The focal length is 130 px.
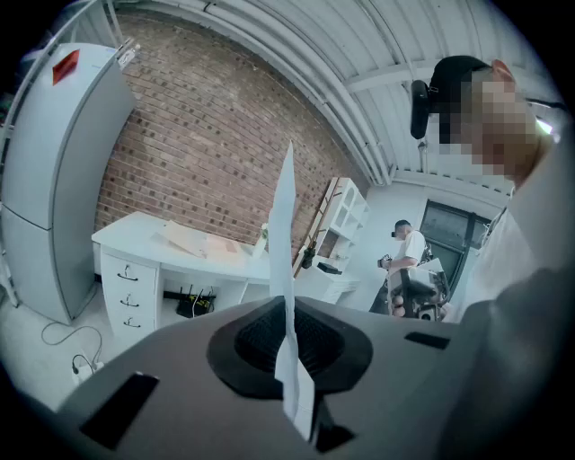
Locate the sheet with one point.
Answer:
(285, 234)

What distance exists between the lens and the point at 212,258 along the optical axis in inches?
28.05

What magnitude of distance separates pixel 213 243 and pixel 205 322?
101.1cm

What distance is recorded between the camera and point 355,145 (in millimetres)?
1663

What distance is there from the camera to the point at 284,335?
97 millimetres

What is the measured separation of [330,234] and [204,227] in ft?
5.313

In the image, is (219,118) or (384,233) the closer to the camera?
(219,118)

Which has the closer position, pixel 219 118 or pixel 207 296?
pixel 219 118

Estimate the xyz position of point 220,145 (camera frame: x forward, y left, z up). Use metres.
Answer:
(0.955, 0.535, 0.701)

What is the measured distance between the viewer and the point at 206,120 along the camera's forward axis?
82.2 cm

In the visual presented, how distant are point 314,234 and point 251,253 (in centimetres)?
62.5

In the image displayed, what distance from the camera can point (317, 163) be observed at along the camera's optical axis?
157.1cm

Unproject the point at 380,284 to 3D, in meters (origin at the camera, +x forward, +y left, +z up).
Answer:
(1.687, -1.406, -0.811)

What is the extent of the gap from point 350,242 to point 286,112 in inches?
75.79

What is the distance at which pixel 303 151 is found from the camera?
1408mm

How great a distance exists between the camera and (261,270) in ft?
2.930

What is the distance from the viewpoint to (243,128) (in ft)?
3.284
